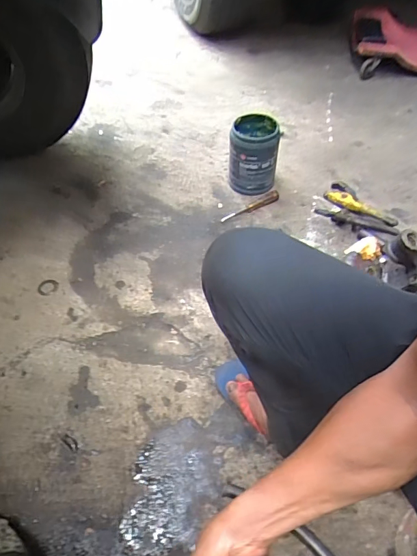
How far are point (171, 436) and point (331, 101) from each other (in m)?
1.267

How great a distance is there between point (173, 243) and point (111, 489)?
58.1 cm

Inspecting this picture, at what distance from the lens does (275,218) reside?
1099mm

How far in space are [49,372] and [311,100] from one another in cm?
125.1

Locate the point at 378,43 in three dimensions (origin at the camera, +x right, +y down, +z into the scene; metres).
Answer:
(0.628, -0.868, 1.508)

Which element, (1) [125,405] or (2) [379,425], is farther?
(1) [125,405]

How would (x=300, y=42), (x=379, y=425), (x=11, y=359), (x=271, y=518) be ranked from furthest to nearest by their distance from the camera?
(x=300, y=42) > (x=11, y=359) > (x=271, y=518) > (x=379, y=425)

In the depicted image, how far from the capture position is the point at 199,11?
1685mm

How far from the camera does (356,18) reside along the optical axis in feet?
5.687

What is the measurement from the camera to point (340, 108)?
1.445m

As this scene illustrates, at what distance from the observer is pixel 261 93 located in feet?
4.957

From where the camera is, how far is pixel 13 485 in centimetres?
71.9

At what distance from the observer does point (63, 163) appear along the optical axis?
1.224m

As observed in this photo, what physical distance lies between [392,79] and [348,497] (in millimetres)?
1573

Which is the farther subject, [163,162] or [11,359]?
[163,162]

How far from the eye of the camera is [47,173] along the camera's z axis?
1.176m

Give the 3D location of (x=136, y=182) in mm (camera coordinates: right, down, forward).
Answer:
(-212, -280, 1199)

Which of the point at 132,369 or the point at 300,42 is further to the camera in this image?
the point at 300,42

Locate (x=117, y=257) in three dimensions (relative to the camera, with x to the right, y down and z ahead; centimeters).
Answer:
(-22.9, -5.1, 103.2)

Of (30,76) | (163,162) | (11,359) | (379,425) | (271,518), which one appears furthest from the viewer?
(163,162)

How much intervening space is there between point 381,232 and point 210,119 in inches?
27.76

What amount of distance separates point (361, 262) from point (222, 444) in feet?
1.621

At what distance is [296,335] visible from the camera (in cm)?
42.7
